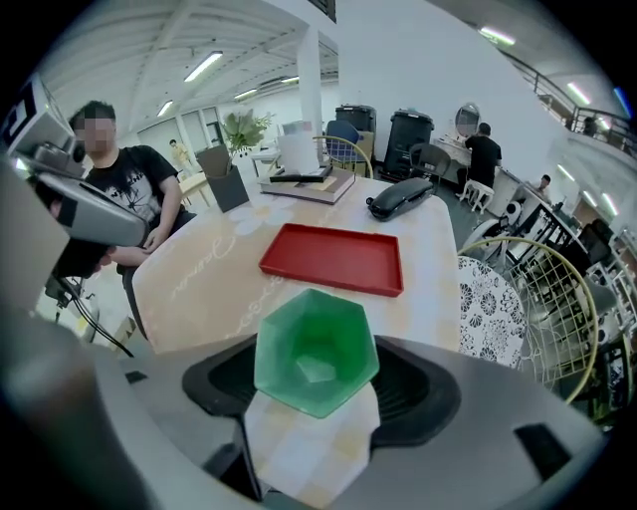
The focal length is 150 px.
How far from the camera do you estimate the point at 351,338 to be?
8.6cm

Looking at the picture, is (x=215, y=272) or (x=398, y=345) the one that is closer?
(x=398, y=345)

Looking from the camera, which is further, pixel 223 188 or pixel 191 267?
pixel 223 188

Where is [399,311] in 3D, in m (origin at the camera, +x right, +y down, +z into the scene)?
(0.098, 0.064, 0.165)

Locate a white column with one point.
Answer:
[310, 70]

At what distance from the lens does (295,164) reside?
1.129ft

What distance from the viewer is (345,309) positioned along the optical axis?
8.6 cm

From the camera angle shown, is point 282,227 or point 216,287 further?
point 282,227

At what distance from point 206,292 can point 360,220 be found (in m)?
0.300

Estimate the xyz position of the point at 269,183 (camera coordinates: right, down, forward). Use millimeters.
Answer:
(-137, -208, 379)

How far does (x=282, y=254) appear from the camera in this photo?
234 mm

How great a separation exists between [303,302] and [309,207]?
281 millimetres

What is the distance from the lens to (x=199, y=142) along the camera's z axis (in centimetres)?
310.9

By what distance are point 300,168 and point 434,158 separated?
223.1cm

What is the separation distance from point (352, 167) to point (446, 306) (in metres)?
1.889

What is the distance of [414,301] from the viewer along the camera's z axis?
17.1 centimetres

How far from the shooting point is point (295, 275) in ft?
0.657

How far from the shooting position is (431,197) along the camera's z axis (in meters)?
0.349
